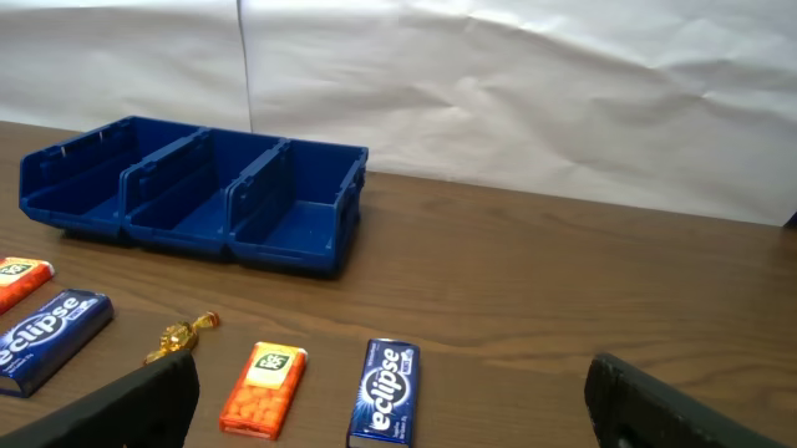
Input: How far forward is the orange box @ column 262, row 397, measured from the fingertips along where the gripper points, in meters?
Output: About 0.103 m.
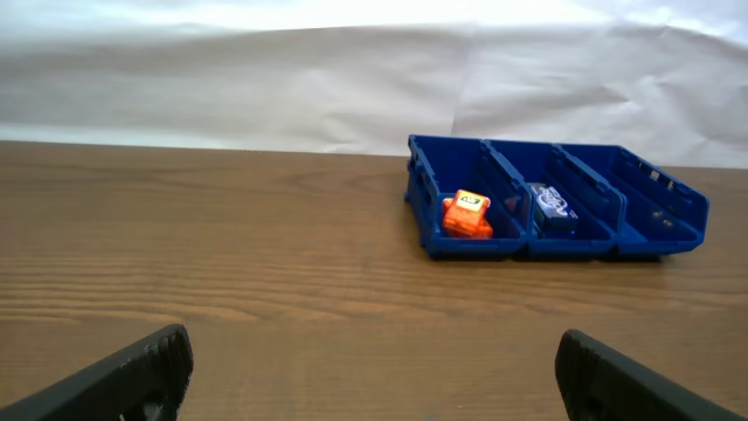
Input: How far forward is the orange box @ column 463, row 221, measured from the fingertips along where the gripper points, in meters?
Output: About 0.284 m.
